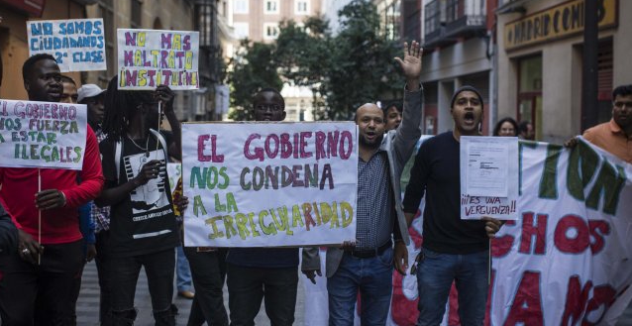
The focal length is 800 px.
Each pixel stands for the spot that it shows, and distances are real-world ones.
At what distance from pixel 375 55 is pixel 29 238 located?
52.0ft

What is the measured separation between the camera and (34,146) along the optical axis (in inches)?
181

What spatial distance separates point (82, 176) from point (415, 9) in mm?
25197

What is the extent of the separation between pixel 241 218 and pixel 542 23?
1275 cm

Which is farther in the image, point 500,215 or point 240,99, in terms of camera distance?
point 240,99

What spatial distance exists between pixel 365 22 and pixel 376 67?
1.16 meters

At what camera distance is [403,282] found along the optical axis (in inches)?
248

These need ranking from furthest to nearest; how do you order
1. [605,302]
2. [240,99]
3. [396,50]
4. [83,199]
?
[240,99]
[396,50]
[605,302]
[83,199]

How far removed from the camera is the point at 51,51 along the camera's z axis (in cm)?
665

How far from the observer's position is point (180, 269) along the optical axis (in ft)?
26.8

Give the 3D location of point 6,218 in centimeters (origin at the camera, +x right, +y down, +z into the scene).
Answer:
(-127, 23, 328)

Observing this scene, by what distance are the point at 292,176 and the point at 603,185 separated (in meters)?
2.80

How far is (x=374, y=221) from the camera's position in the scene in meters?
4.90

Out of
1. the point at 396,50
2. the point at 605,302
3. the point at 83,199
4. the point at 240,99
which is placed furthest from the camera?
the point at 240,99

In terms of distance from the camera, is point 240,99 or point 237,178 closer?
point 237,178

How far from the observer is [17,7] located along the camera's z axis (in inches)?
414

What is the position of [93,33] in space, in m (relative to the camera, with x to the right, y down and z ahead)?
(-1.87, -1.09, 6.70)

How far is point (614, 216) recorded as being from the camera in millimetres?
6211

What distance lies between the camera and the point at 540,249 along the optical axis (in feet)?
20.2

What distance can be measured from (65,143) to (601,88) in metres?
11.0

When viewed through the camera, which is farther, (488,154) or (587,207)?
(587,207)

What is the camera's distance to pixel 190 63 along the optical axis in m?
5.79

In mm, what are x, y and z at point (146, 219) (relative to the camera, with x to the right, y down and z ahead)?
(-1070, 356, 5032)
